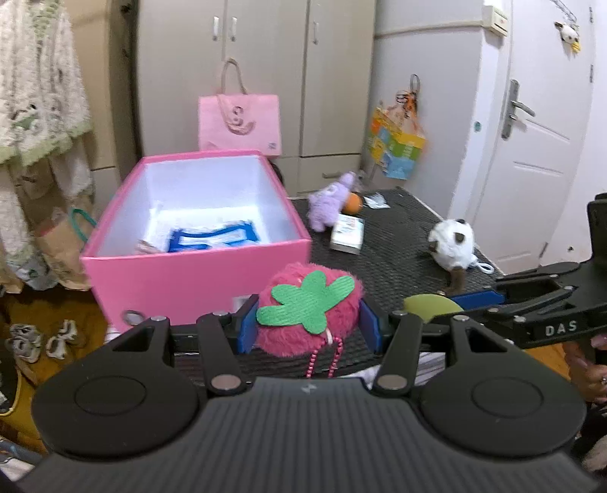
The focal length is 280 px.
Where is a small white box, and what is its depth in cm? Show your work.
Location: (346, 237)
Edge pixels: (332, 230), (362, 237)
Apparent span = sqrt((362 - 332)^2 + (237 - 230)^2) = 31 px
Actual span ≈ 4.7 cm
Distance from the camera = focal length * actual span / apparent span = 280 * 4.7 / 31 = 42.5 cm
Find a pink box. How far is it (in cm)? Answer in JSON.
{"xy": [209, 189], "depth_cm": 47.3}
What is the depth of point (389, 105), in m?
1.16
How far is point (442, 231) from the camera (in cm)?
38.8
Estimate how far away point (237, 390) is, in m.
0.06
